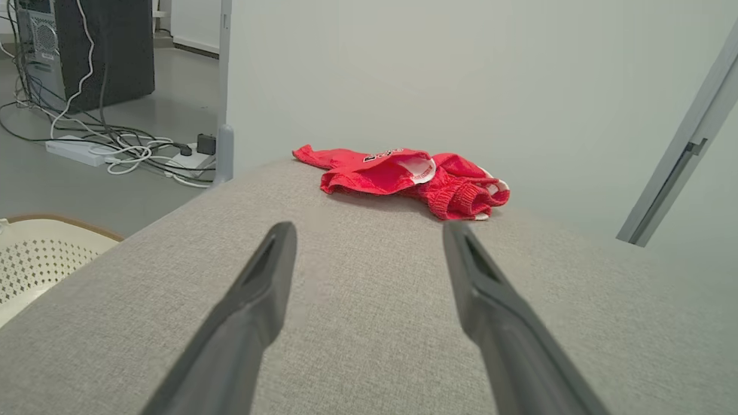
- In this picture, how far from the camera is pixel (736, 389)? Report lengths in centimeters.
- 27.1 cm
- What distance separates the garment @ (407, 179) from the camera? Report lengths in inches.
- 17.1 in
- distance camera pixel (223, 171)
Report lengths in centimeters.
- 105.5 cm
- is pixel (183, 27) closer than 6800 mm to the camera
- yes
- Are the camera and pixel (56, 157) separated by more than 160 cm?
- no
